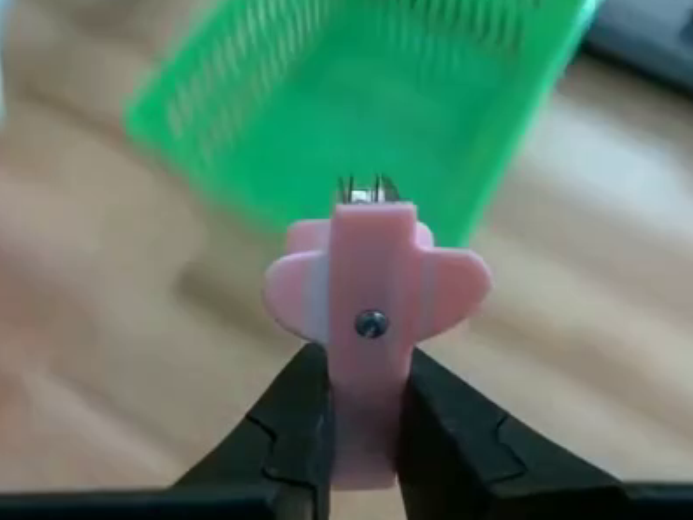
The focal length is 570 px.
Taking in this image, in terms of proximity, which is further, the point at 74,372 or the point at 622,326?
the point at 622,326

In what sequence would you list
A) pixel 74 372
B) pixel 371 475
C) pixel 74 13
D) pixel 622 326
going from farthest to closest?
pixel 74 13
pixel 622 326
pixel 74 372
pixel 371 475

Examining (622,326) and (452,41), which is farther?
(452,41)

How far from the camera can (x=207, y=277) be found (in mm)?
220

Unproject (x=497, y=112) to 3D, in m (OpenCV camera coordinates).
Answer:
(0.064, -0.063, 0.246)

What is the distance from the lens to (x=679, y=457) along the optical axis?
21.1 cm

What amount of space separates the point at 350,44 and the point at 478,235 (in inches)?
4.17

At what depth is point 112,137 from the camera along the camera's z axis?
0.238 meters

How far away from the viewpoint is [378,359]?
0.087m

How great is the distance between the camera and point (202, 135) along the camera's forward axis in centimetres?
21.6

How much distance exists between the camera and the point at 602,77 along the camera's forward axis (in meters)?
0.269

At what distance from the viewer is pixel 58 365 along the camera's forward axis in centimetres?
20.3

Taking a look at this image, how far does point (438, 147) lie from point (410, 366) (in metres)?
0.170

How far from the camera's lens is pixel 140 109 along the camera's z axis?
18.0 cm

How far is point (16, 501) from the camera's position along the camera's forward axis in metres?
0.034

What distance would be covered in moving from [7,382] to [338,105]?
6.80 inches

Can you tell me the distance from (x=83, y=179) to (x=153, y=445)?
11.3 cm

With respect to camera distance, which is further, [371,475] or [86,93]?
[86,93]

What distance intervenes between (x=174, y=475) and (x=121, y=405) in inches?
1.25

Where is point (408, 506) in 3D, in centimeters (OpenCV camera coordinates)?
(1.0, 3.9, 8.9)

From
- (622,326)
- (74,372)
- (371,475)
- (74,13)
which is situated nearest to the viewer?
(371,475)

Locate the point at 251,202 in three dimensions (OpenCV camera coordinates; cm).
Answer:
(-3.0, -1.8, 17.5)
